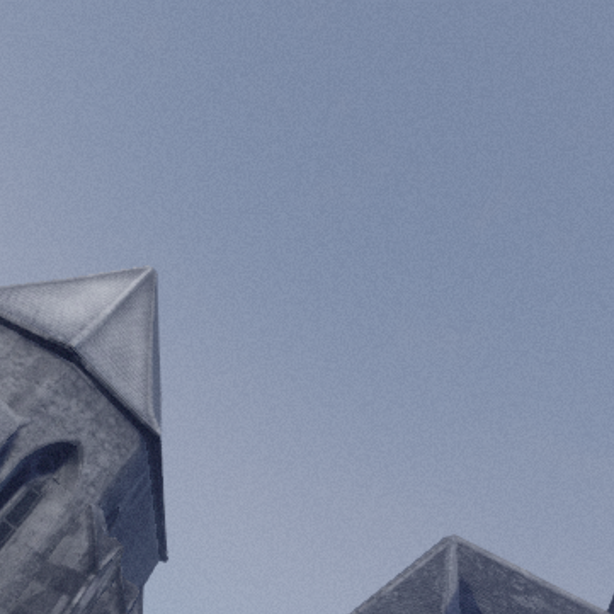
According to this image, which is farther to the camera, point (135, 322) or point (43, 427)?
point (135, 322)

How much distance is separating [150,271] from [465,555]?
44.3 ft

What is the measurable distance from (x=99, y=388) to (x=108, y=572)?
11.3ft

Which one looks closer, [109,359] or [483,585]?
[109,359]

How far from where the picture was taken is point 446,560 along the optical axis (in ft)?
57.3

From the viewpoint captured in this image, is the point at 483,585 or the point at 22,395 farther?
the point at 483,585

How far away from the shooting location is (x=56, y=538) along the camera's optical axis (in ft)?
35.2

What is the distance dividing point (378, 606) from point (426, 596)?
4.61 feet

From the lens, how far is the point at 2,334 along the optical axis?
11112 millimetres

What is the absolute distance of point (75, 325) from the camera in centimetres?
1212

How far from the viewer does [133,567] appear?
1688cm

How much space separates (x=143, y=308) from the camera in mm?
14872

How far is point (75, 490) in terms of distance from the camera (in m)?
11.1

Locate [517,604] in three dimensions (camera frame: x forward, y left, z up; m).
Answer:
(16.51, -6.38, -8.92)

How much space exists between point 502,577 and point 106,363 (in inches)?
555

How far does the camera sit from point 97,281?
14328mm

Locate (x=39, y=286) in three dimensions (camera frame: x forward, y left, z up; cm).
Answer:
(1300, 622, 50)

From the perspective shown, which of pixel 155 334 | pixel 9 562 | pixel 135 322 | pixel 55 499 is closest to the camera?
pixel 9 562

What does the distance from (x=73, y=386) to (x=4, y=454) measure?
1.67 metres

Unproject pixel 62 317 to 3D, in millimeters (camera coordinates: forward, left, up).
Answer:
(12213, 5350, -204)

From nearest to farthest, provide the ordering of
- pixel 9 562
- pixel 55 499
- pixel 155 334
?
pixel 9 562 < pixel 55 499 < pixel 155 334

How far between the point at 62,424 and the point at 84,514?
187 cm

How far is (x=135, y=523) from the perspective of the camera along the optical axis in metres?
14.8
